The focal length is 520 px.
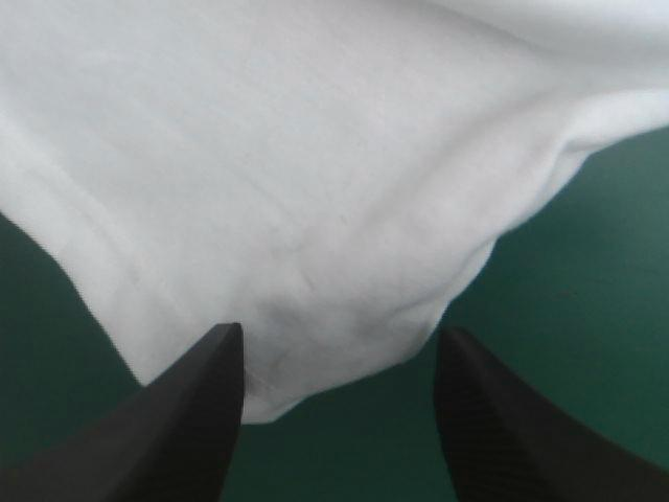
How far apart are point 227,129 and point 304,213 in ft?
0.094

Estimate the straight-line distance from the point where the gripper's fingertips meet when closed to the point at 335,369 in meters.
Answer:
0.016

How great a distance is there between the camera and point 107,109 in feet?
0.437

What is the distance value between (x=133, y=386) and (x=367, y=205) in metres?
0.095

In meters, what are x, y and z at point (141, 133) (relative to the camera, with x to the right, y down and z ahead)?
(-0.050, -0.024, 0.134)

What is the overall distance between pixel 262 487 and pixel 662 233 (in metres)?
0.133

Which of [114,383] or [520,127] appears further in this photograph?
[114,383]

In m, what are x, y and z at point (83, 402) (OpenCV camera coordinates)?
(-0.079, 0.055, 0.165)

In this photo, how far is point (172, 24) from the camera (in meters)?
0.123

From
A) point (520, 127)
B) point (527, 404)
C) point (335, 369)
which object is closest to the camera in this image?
point (527, 404)

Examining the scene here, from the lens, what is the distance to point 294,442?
155 millimetres

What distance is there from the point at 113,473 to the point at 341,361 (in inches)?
3.08

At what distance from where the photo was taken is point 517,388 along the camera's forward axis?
91 millimetres

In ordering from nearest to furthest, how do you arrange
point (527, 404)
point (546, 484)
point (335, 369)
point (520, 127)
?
point (546, 484)
point (527, 404)
point (520, 127)
point (335, 369)

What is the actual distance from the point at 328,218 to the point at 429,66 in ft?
0.143

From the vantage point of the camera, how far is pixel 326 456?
155mm

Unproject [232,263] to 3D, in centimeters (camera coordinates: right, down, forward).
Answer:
(-2.8, 1.0, 14.2)

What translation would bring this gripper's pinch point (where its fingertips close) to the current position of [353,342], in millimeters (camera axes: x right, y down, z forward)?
(4, -2, 11)

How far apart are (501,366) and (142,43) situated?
0.108 metres

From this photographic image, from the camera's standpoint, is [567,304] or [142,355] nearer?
[567,304]

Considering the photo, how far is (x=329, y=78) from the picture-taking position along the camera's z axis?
0.122 meters

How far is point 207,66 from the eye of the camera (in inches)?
4.93

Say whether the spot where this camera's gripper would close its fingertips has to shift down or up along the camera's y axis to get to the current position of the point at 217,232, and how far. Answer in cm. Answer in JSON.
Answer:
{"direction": "up", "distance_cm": 3.1}

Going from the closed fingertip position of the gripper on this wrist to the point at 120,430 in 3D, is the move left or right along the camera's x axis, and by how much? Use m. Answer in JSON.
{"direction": "left", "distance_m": 0.032}

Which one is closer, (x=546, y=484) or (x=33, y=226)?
(x=546, y=484)

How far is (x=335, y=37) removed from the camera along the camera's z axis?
0.390 feet

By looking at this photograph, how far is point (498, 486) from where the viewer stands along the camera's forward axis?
82 millimetres
